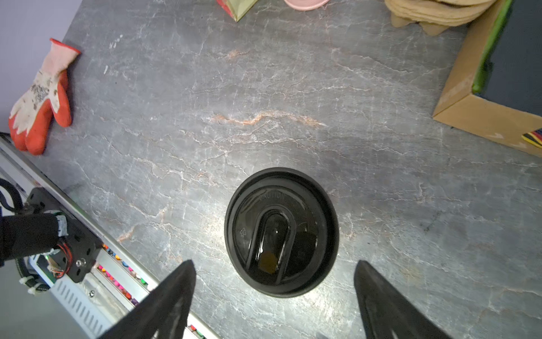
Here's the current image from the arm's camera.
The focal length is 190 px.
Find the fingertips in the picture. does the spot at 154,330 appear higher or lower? lower
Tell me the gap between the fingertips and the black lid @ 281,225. approximately 0.043 metres
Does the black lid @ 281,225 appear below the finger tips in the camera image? no
